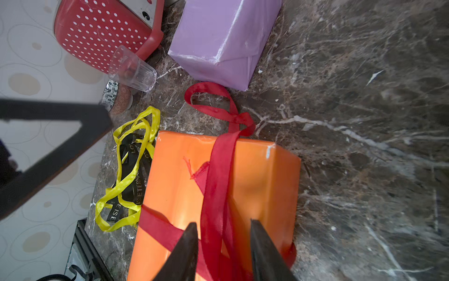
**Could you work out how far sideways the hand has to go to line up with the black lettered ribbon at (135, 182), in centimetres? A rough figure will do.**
21 cm to the left

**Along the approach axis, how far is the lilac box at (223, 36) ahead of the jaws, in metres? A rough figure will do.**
0.17 m

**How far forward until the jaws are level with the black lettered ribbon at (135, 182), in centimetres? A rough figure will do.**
22 cm

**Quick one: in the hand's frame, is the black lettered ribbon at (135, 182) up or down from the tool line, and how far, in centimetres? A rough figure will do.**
16 cm down

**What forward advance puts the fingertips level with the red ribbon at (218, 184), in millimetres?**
26 mm

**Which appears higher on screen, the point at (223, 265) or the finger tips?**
the finger tips

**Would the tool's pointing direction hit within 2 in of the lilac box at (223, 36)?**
no

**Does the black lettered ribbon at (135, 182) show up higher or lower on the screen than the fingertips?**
higher

